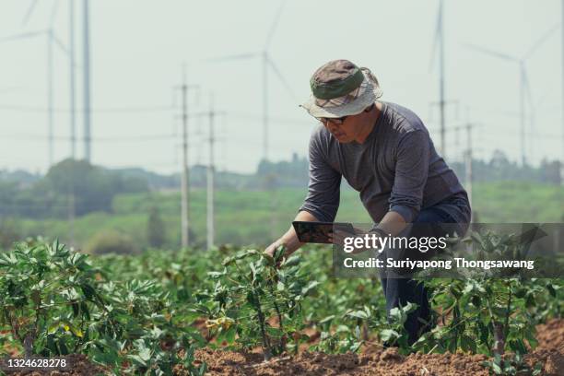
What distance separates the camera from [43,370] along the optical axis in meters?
8.89

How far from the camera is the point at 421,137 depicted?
31.9ft

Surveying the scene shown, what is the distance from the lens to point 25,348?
9203mm

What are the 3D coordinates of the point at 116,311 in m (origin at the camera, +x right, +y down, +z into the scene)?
(-0.72, 0.54, 9.15)

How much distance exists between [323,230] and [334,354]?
733 mm

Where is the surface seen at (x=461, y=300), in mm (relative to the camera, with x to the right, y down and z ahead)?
(772, 486, 9000)

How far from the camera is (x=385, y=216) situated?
9.52m

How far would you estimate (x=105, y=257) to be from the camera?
24.0 m

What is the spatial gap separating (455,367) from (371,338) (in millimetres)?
6533

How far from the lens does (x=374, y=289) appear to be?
15.2m

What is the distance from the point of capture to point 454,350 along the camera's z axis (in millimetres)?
9250

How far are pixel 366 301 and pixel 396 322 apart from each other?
4980mm

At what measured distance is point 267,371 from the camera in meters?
8.89

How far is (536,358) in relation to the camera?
901cm

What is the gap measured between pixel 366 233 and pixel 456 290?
0.75 meters

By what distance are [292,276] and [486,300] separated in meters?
1.00

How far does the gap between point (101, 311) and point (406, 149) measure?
1608 millimetres

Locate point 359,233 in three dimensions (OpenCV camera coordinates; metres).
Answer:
(0.35, 0.21, 9.49)
